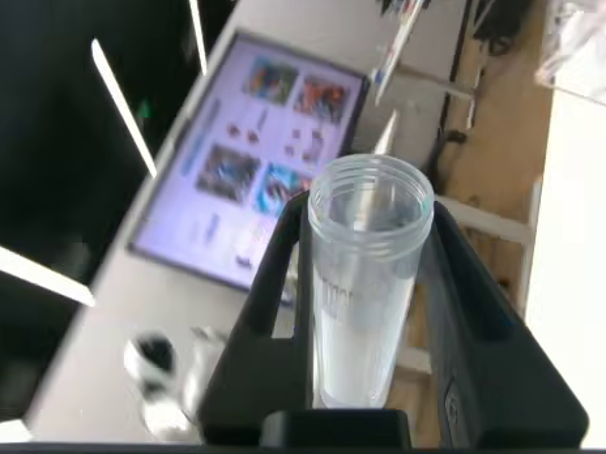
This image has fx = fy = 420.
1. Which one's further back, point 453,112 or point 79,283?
point 79,283
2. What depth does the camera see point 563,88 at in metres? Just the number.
0.27
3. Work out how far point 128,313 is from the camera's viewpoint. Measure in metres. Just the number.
3.00
